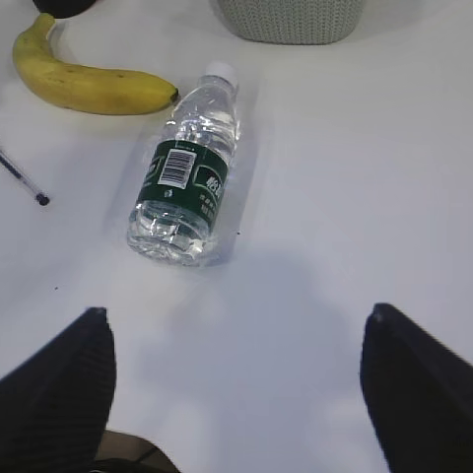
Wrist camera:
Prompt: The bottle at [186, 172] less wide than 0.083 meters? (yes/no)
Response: Yes

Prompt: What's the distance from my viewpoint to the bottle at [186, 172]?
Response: In this image, the depth of the bottle at [186, 172] is roughly 0.356 meters.

